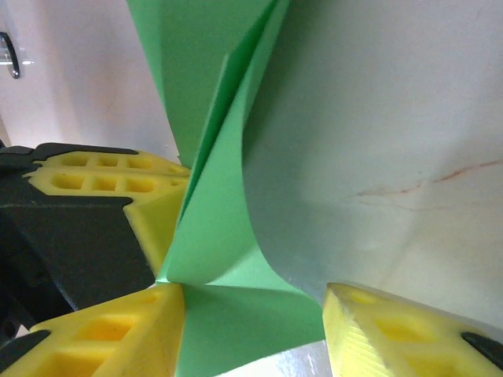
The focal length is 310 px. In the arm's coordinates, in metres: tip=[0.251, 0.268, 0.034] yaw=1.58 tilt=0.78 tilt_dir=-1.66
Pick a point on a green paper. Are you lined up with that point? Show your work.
Green paper: at (247, 316)
Where the gripper would land, going straight down: (269, 287)
Error right in the picture ≈ -0.006 m
Error up in the picture ≈ -0.013 m
Picture right, in the arm's axes = (cos(yaw), sin(yaw)) = (cos(1.58), sin(1.58)) = (-0.009, 1.000)
Picture up, in the arm's axes = (-sin(yaw), cos(yaw)) = (-1.000, -0.009)
Move = error right × picture right + error up × picture up = -0.006 × (-0.009, 1.000) + (-0.013) × (-1.000, -0.009) = (0.013, -0.006) m
New position = tip + move = (0.251, 0.268) + (0.013, -0.006) = (0.264, 0.262) m
Length of the move = √(0.013² + (-0.006)²) = 0.014 m
Lined up (within 0.02 m)? 0.014 < 0.02, so yes
